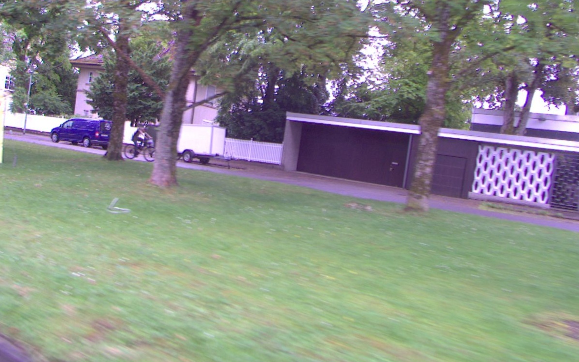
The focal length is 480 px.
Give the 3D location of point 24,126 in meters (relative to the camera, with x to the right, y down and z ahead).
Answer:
(-22.52, -4.42, 39.38)

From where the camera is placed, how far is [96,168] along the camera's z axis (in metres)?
14.2

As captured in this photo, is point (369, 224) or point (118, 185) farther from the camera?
point (118, 185)

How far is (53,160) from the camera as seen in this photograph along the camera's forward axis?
622 inches

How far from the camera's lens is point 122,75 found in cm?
1719

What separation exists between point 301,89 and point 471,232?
21733mm

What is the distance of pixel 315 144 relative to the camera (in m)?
30.2

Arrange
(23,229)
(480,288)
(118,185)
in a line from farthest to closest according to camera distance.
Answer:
(118,185) → (23,229) → (480,288)

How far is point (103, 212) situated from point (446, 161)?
20.7 meters

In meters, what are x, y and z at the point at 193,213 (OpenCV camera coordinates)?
(-1.78, 0.58, 8.72)

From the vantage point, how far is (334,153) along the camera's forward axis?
29592 mm

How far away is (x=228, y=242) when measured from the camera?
643cm

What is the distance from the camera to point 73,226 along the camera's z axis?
21.6 ft

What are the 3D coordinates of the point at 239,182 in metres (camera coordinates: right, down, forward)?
(-1.60, 0.05, 15.11)

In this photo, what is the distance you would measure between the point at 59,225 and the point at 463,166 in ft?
72.3

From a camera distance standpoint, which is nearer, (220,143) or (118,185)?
(118,185)

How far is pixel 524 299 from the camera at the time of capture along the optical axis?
5.45 metres

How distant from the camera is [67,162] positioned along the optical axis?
14906 mm

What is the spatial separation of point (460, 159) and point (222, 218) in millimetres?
19283

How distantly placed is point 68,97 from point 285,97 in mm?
30602

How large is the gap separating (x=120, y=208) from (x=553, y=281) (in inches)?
266

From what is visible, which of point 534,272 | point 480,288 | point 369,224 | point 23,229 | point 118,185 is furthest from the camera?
point 118,185

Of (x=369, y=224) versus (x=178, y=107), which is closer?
(x=369, y=224)
